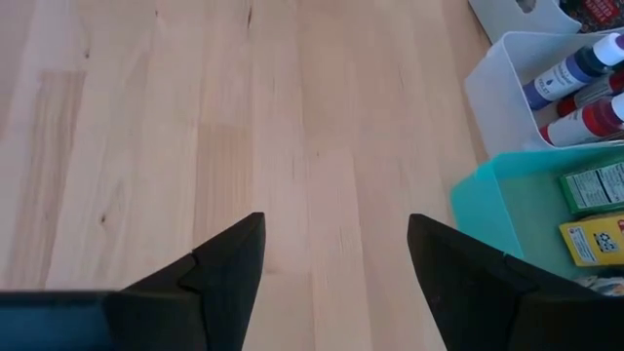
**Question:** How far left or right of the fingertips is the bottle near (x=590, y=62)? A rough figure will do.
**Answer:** Right by 27 centimeters

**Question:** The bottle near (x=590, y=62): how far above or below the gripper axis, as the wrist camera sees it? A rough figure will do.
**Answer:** Up by 5 centimeters

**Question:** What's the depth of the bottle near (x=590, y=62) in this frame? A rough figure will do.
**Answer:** 31 centimeters

